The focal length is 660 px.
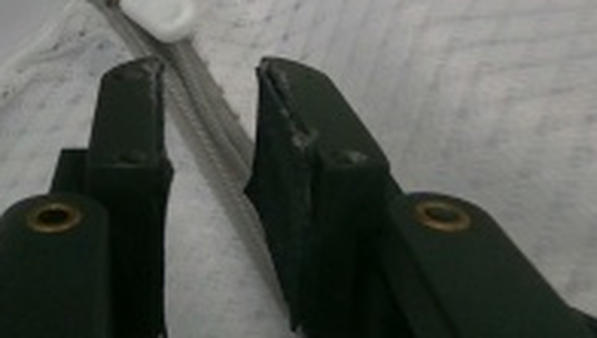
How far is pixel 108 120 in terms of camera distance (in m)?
0.08

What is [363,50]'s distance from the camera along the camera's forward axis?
0.476 ft

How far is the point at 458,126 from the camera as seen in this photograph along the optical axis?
13.7cm

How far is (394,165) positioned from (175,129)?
0.147ft

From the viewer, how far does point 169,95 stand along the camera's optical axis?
0.14 meters

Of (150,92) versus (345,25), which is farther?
(345,25)

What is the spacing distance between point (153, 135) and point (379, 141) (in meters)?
0.07

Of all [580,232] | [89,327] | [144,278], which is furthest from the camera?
[580,232]

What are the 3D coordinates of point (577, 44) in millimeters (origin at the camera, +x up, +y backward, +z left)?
(25, -140, -54)

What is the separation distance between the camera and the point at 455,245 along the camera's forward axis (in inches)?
2.78

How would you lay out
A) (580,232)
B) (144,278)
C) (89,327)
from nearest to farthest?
(89,327)
(144,278)
(580,232)

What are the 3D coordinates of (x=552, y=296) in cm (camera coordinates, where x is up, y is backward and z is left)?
(-1.1, -6.5, -2.2)

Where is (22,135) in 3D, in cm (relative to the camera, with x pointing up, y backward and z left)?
(0.7, -14.6, 6.4)

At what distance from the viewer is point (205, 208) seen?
0.14 meters

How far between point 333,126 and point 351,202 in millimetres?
10

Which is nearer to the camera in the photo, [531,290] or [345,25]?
[531,290]

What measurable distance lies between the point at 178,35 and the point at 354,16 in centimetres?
3.9

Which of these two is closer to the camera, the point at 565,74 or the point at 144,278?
the point at 144,278

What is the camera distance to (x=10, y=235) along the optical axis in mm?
65

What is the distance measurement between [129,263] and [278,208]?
0.02m

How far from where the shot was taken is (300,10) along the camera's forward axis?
0.495ft

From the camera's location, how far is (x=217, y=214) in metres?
0.14
